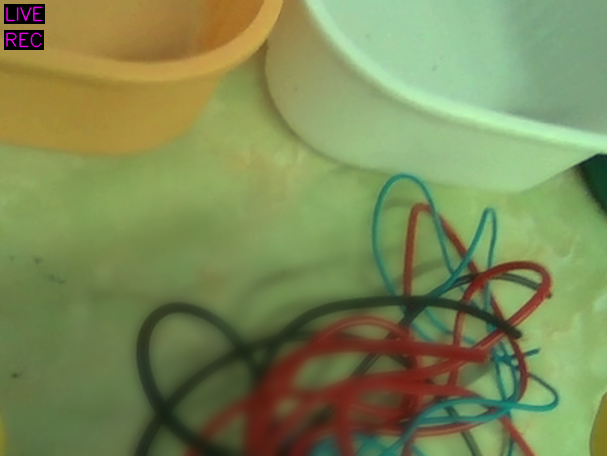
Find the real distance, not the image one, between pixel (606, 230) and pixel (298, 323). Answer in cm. 17.5 cm
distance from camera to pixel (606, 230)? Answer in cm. 28.9 cm
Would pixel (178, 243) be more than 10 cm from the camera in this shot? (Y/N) Y
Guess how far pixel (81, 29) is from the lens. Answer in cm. 21.9 cm
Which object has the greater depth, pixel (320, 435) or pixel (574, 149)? pixel (574, 149)
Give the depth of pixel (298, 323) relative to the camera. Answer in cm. 19.7 cm
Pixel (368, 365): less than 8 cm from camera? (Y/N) N
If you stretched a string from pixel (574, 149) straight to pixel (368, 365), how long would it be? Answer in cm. 10.8 cm
